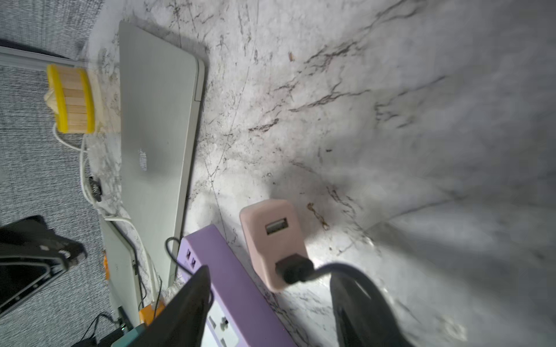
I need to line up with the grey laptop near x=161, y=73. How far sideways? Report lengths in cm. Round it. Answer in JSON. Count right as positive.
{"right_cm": -12}
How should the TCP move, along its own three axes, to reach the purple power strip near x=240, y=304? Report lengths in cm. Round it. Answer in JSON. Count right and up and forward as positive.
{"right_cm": -3, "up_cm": -7, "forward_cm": 3}
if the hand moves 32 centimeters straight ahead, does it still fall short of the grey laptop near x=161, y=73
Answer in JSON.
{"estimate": false}
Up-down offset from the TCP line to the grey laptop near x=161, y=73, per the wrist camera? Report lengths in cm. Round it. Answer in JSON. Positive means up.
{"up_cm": 8}
